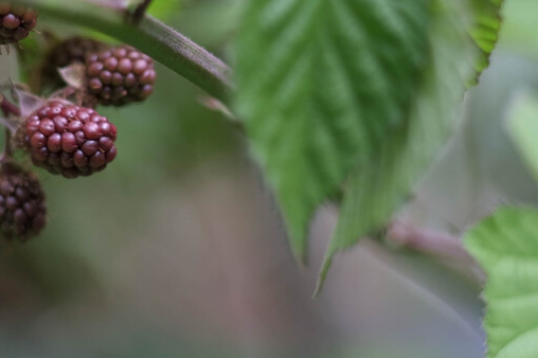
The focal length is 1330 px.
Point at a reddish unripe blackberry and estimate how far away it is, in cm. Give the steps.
Position in the image: (68, 140)
Endpoints: (18, 128), (117, 149)
Size in pixels = √((117 − 18)² + (149 − 128)²) = 101 px
True size ≈ 1.5 cm
Distance = focal length × true size / size in pixels = 1330 × 1.5 / 101 = 19.8 cm
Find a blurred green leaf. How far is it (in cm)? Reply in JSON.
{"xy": [345, 32], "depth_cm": 18.5}
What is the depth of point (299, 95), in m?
0.18
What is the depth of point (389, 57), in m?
0.18
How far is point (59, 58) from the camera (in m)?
0.23
